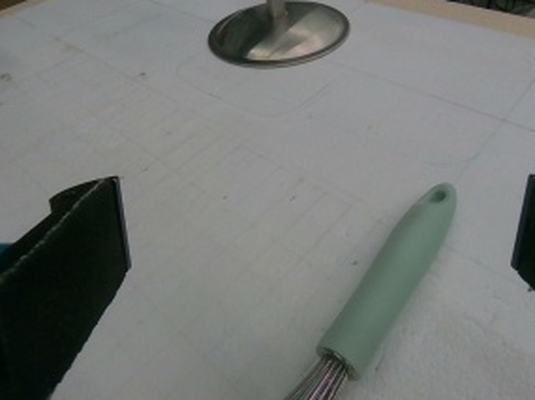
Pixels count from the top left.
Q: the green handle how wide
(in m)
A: 0.022
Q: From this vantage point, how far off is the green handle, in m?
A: 0.186
